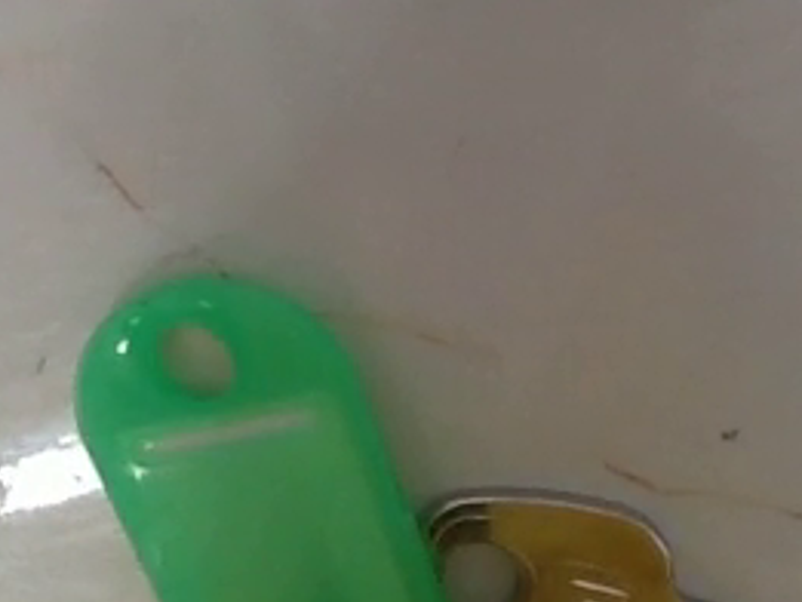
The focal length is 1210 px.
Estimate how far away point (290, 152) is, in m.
0.081
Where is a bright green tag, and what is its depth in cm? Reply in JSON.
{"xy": [219, 406], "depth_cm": 8.4}
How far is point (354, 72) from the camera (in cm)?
7.9
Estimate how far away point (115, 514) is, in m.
0.091
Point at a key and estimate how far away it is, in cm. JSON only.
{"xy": [597, 563], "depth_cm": 9.0}
